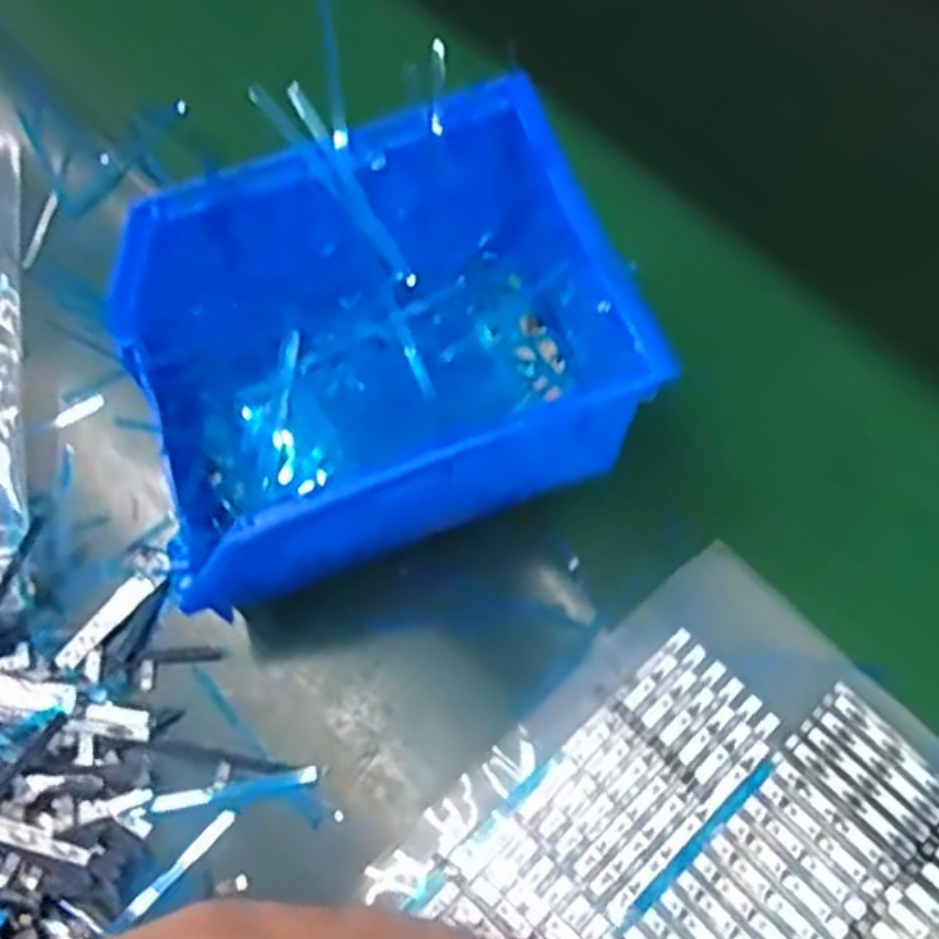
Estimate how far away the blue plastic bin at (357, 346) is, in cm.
27.4
